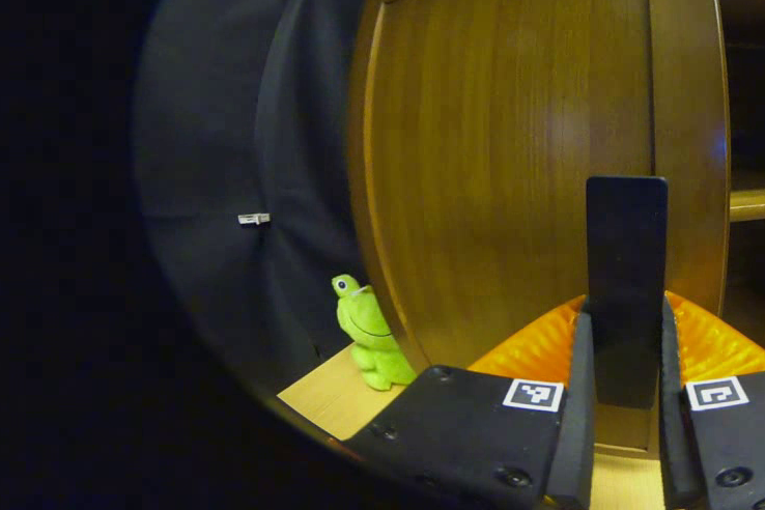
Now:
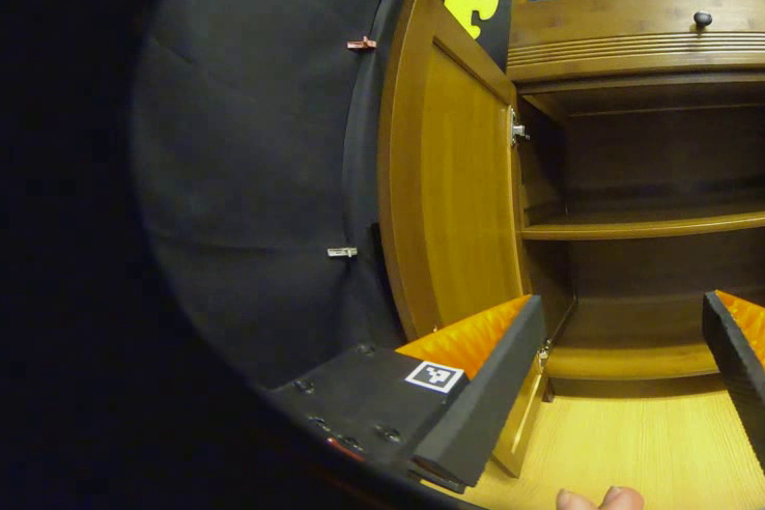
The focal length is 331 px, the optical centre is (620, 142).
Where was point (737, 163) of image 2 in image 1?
hidden
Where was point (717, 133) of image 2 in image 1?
hidden
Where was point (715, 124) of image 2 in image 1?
hidden
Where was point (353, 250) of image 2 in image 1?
[266, 216]
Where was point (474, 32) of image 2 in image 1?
out of view
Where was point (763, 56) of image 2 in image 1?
out of view
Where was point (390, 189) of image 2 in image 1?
moved
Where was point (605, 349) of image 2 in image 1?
hidden
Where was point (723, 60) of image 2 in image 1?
out of view
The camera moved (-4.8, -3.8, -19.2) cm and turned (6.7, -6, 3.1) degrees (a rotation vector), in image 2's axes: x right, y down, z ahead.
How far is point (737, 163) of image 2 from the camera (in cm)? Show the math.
Same point in image 1: hidden, so can't triangulate
Estimated depth: about 76.4 cm
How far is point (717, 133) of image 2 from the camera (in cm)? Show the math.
Same point in image 1: hidden, so can't triangulate
Estimated depth: about 77.0 cm
